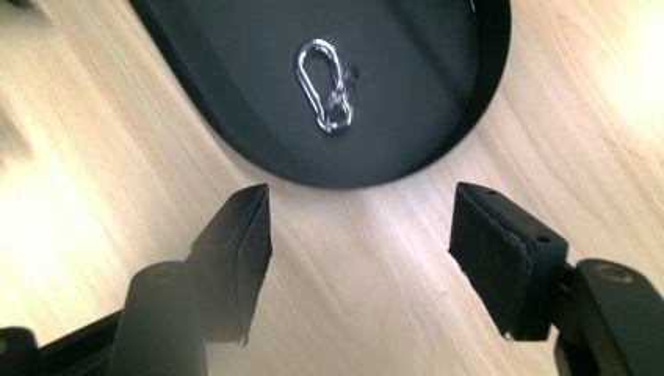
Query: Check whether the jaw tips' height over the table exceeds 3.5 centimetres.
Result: yes
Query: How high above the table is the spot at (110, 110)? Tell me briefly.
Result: Its height is 0.0 centimetres.
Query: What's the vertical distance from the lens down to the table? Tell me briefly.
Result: The camera is at 18.2 centimetres.
